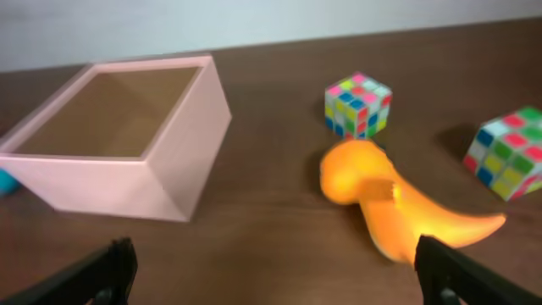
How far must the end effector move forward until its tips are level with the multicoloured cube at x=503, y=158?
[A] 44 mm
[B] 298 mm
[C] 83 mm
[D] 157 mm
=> D
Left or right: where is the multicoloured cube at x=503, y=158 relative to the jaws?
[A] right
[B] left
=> A
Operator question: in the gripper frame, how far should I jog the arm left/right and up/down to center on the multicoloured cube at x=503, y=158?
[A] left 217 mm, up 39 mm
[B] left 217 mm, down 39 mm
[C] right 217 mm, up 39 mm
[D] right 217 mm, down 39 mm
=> D
